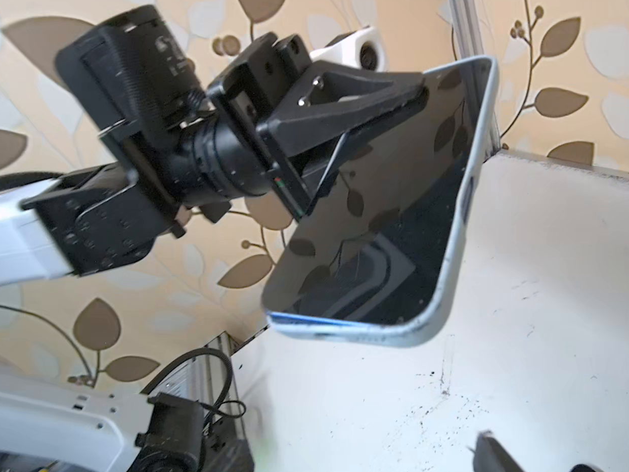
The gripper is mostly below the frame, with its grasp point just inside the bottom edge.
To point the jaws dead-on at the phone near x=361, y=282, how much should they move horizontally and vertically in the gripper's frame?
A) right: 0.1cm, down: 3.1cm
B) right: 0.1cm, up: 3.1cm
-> B)
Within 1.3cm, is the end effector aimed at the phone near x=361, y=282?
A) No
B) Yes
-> A)
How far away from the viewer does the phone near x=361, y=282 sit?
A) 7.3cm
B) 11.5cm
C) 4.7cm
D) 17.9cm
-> B)
